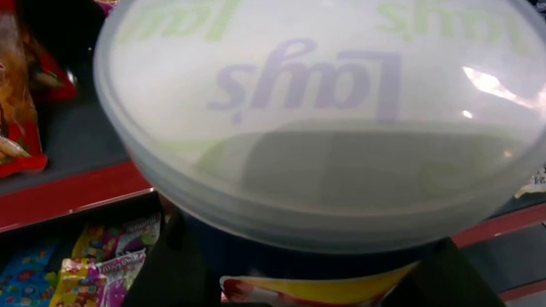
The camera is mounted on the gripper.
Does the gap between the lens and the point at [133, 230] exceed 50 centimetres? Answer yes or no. Yes.
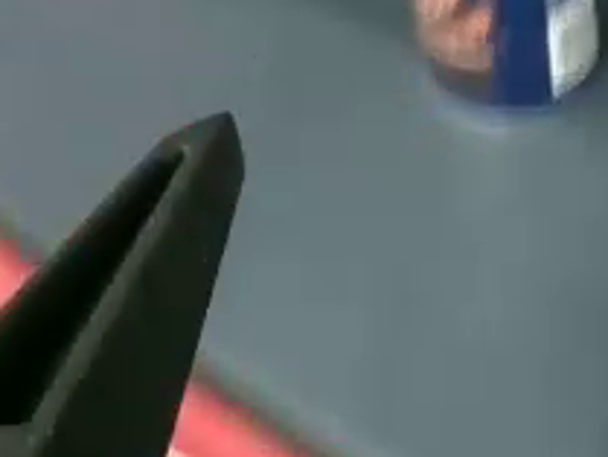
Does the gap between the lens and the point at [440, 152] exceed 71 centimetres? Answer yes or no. No.
